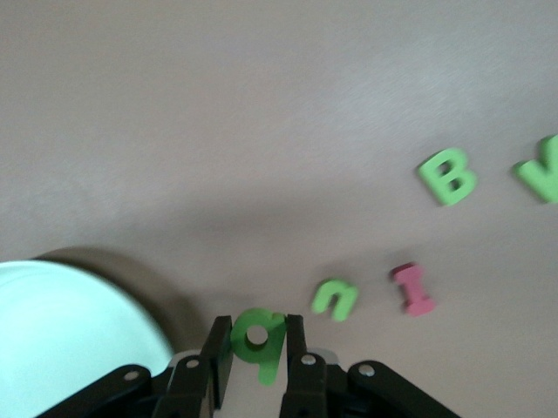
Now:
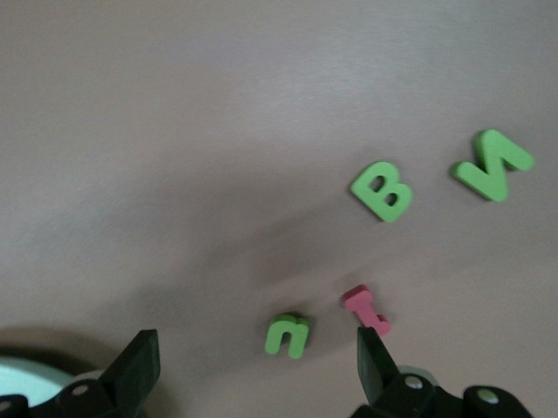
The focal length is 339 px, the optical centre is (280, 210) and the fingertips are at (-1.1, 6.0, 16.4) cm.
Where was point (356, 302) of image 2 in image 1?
[405, 277]
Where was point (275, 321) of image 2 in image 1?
[326, 282]
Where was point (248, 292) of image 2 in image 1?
[305, 250]
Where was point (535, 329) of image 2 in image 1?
out of view
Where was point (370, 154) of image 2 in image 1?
[442, 141]
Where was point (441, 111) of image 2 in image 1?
[514, 112]
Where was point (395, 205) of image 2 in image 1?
[457, 190]
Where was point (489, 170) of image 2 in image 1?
[553, 171]
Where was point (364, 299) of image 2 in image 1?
[412, 275]
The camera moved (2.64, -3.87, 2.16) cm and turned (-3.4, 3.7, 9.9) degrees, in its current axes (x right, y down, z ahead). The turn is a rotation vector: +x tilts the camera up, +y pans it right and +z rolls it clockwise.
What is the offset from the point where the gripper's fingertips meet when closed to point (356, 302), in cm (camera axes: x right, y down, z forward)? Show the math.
In image 1: (405, 277)
Lens distortion: small
With the camera's turn undone = (405, 277) rotated by (3.4, -3.7, -9.9) degrees = (387, 235)
Shift in y = 235 - 302 = -67 px
Pixels from centre = 235 - 210 = 25 px
Depth = (focal length × move down - pixels from centre × move ahead) / shift = (339 × (-3.87) - 25 × 2.16) / (-67) = (-1311.93 - 54) / (-67) = -1365.93 / (-67) = 20.4 cm
Right of the camera = (x - centre x) × depth / focal length = (356 - 280) × 20.4 / 339 = 4.6 cm
Down from the camera = (y - centre y) × depth / focal length = (302 - 210) × 20.4 / 339 = 5.5 cm
Offset = (right, down, depth) - fingertips = (4.6, 5.5, 20.4) - (-1.1, 6.0, 16.4) = (5.7, -0.5, 4.0) cm
Would closing now pinch that exact spot? no
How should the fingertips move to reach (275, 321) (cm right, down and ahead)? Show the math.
In image 1: (326, 282)
Lens distortion: small
With the camera's turn undone = (326, 282) rotated by (3.4, -3.7, -9.9) degrees = (313, 254)
Shift in y = 254 - 321 = -67 px
Pixels from centre = 254 - 210 = 44 px
Depth = (focal length × move down - pixels from centre × move ahead) / shift = (339 × (-3.87) - 44 × 2.16) / (-67) = (-1311.93 - 95.04) / (-67) = -1406.97 / (-67) = 21.0 cm
Right of the camera = (x - centre x) × depth / focal length = (275 - 280) × 21.0 / 339 = -0.3 cm
Down from the camera = (y - centre y) × depth / focal length = (321 - 210) × 21.0 / 339 = 6.9 cm
Offset = (right, down, depth) - fingertips = (-0.3, 6.9, 21.0) - (-1.1, 6.0, 16.4) = (0.8, 0.9, 4.6) cm
Would closing now pinch that exact spot? no
